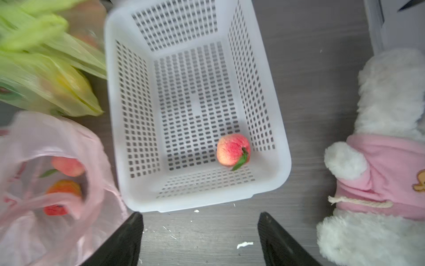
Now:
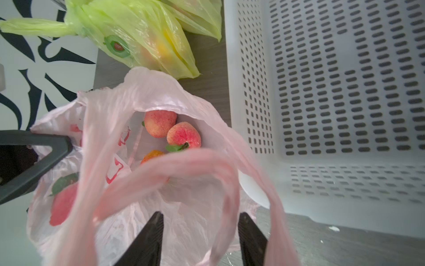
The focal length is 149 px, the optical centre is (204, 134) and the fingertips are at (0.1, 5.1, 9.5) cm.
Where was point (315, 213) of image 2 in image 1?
[163, 207]
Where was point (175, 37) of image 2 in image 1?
[72, 84]
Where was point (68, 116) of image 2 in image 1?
out of view
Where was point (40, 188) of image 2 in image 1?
out of view
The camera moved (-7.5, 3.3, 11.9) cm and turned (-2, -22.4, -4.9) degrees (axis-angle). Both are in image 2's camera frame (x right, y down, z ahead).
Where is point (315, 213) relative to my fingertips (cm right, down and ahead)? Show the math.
Same point in image 1: (163, 207)
Lens distortion: small
Without the rotation = (163, 207) rotated by (2, 22.4, 4.9) degrees = (217, 197)
Shift in x = 217 - 315 = -98 px
Pixels from centre = 217 - 204 = 13 px
Depth = (focal length · move right - pixels from centre · move ahead) / shift = (149 · (-7.5) - 13 · 11.9) / (-98) = (-1117.5 - 154.7) / (-98) = -1272.2 / (-98) = 13.0 cm
Right of the camera ≈ 9.7 cm
Down from the camera ≈ 6.5 cm
Offset = (right, down, depth) - fingertips = (9.7, 6.5, 13.0) - (0.1, 5.1, 9.5) = (9.6, 1.4, 3.5) cm
Between the fingers? no
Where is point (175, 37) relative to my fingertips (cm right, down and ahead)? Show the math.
Same point in image 1: (72, 84)
Lens distortion: small
Without the rotation = (72, 84) rotated by (2, 22.4, 4.9) degrees = (155, 82)
Shift in y = 82 - 37 = 45 px
Pixels from centre = 82 - 134 = -52 px
Depth = (focal length · move down - pixels from centre · move ahead) / shift = (149 · 3.3 - (-52) · 11.9) / 45 = (491.7 - (-618.8)) / 45 = 1110.5 / 45 = 24.7 cm
Right of the camera ≈ -4.8 cm
Down from the camera ≈ -14.9 cm
Offset = (right, down, depth) - fingertips = (-4.8, -14.9, 24.7) - (0.1, 5.1, 9.5) = (-4.9, -20.0, 15.2) cm
Between the fingers? no
